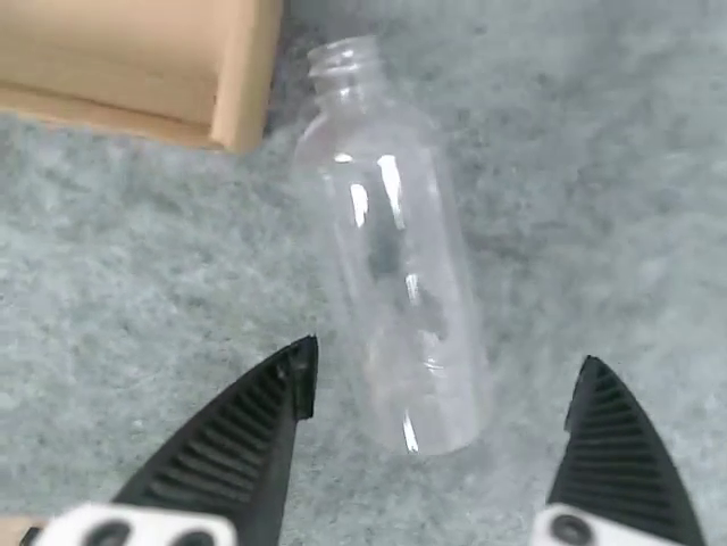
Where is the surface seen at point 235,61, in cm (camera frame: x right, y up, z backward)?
(-2.8, 4.2, -10.3)

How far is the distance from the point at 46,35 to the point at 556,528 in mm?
177

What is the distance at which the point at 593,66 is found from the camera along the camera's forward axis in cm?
15.8

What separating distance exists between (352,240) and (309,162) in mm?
28

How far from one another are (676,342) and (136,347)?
0.19 meters

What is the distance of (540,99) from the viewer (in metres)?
0.16

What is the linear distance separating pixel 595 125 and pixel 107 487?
210 millimetres

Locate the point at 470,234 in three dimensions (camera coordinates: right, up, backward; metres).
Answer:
(0.032, 0.013, -0.170)

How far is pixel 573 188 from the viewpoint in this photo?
16.8 cm

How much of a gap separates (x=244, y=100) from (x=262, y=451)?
74mm

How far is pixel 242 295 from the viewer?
0.17m

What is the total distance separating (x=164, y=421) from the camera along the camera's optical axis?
0.18m

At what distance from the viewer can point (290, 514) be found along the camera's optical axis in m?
0.20

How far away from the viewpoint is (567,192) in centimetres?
16.8

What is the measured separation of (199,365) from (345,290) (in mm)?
57

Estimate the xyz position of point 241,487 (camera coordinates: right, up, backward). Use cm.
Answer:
(-2.2, -3.5, -8.5)

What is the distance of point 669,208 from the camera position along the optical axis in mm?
172

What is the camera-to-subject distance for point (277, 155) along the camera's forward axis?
15.8cm
